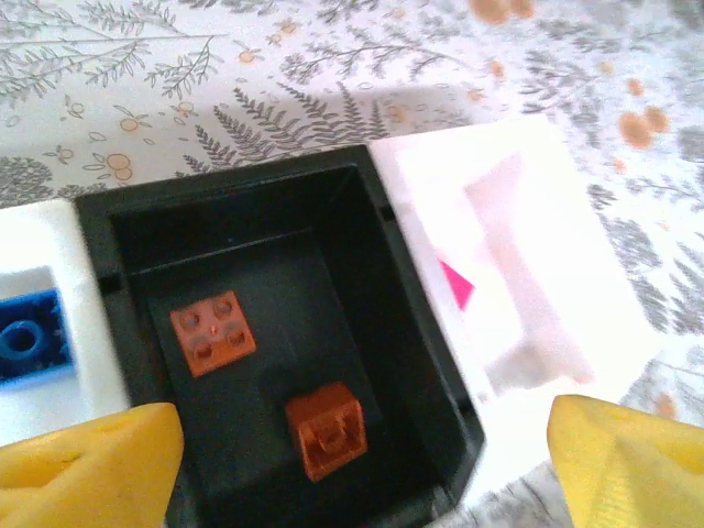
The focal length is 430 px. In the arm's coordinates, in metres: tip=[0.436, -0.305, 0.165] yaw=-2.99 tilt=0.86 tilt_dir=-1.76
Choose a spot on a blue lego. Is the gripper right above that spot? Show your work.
Blue lego: at (22, 339)
Spot straight below the gripper: (263, 419)
Error right in the image: about -0.101 m
Error up in the image: about 0.031 m
Image right, in the arm's axes = (cos(yaw), sin(yaw)) = (cos(-2.99), sin(-2.99)) = (-0.989, -0.151)
Image up, in the arm's axes = (-sin(yaw), cos(yaw)) = (0.151, -0.989)
Move = error right * image right + error up * image up = -0.101 * (-0.989, -0.151) + 0.031 * (0.151, -0.989) = (0.105, -0.015) m
Goal = tip + move = (0.436, -0.305) + (0.105, -0.015) = (0.541, -0.320) m
Distance to move = sqrt(0.105^2 + (-0.015)^2) = 0.106 m
Lined up (within 0.02 m)? 0.106 >= 0.02, so no
